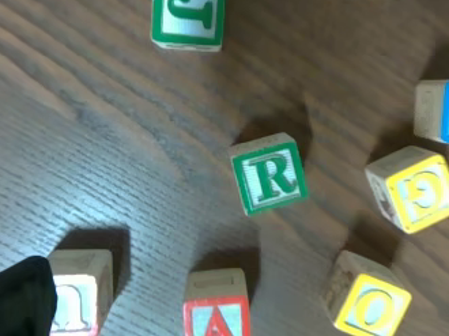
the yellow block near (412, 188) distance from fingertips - 0.13 m
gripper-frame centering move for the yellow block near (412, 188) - right 0.07 m and down 0.04 m
